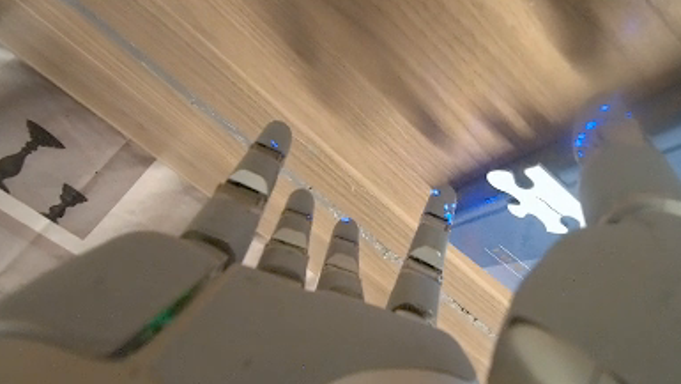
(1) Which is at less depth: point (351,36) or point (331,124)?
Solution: That would be point (351,36).
